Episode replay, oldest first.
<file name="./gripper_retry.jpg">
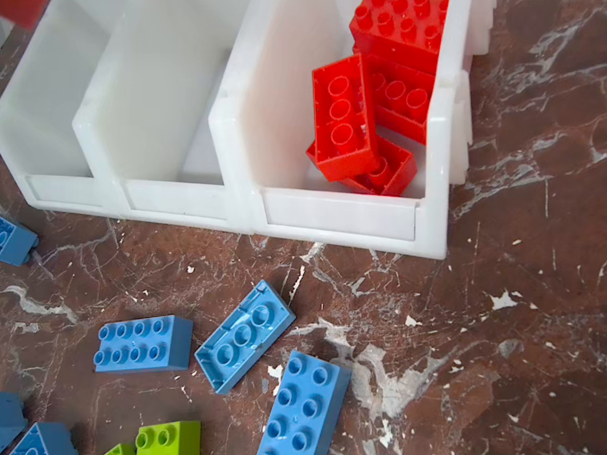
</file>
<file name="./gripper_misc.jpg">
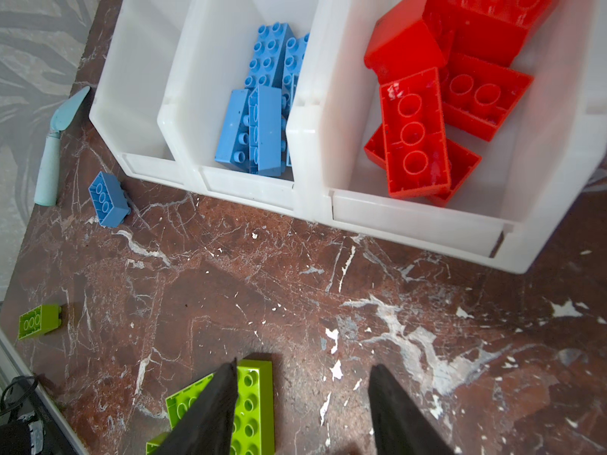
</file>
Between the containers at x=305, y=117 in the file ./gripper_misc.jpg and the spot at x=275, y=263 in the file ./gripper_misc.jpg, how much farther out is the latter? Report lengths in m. 0.086m
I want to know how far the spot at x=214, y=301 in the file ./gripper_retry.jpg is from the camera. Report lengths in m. 0.279m
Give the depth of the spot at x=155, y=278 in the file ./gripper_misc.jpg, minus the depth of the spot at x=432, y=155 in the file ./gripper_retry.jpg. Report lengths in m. 0.121m
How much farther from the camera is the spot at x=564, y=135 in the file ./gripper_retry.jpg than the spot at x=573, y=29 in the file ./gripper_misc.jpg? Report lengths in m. 0.095m
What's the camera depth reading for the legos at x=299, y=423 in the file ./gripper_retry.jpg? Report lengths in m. 0.197m
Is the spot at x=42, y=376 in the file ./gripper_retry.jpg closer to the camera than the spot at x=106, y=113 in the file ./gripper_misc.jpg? No
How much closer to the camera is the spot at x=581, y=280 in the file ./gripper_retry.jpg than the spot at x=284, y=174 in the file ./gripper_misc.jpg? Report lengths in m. 0.054m
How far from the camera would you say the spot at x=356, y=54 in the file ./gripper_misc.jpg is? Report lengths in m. 0.160m
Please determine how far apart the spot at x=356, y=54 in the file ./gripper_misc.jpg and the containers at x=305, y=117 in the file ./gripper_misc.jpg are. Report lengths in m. 0.057m
